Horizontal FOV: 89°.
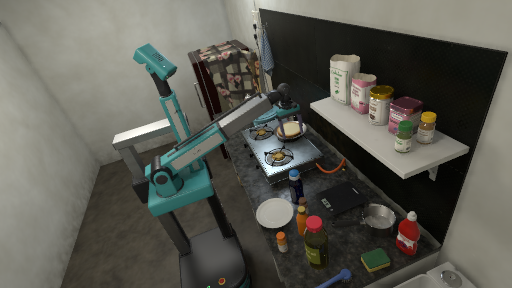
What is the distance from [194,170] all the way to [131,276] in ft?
4.747

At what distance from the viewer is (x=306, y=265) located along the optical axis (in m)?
1.120

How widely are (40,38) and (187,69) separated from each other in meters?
1.660

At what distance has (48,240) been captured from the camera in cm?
238.9

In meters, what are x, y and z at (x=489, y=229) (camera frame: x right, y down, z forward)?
(0.757, 0.277, 0.840)

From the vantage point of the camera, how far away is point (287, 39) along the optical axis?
183.5 centimetres

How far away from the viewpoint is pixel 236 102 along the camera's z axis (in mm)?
2965

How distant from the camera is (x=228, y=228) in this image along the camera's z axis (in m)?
2.031

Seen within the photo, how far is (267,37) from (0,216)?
252.4 cm

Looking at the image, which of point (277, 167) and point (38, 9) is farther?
point (38, 9)

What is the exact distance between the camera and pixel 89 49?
3173 millimetres

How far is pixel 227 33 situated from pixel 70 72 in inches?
80.64

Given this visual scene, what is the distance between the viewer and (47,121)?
3.015 meters

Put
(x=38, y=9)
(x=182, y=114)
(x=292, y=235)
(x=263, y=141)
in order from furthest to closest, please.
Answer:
1. (x=38, y=9)
2. (x=263, y=141)
3. (x=182, y=114)
4. (x=292, y=235)

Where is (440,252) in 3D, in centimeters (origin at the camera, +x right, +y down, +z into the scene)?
(77.9, 45.8, 109.5)

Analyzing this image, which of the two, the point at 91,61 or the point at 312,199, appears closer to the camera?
the point at 312,199

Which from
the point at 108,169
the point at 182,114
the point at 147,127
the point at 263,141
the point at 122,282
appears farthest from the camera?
the point at 108,169

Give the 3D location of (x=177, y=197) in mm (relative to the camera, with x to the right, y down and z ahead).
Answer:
(-424, 289, 1401)

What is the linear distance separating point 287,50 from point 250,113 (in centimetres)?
78.9

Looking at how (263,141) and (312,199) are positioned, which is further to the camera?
(263,141)

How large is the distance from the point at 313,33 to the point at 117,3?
270.5cm

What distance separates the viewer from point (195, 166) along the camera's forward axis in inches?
60.06

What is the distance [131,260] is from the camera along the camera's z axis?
2417 mm
